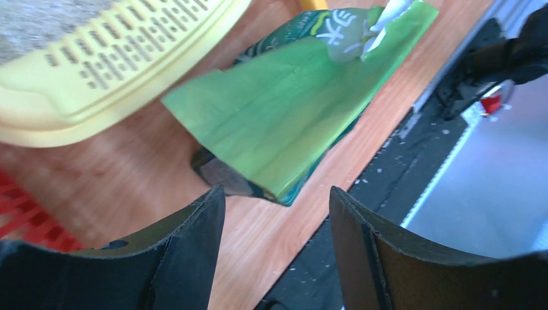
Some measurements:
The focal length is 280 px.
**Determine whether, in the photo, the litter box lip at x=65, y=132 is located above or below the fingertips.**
Above

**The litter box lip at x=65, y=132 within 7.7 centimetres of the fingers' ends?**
No

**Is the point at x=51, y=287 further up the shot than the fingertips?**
No

